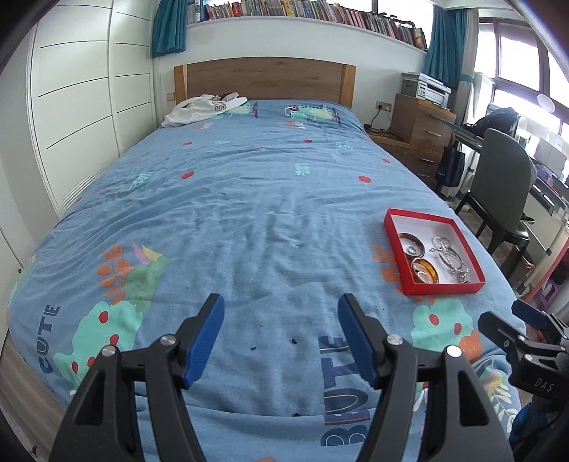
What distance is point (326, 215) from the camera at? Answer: 46.4 centimeters
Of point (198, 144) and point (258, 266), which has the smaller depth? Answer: point (258, 266)
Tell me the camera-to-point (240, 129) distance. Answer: 101.9 centimeters
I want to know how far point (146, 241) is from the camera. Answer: 38.5 centimeters
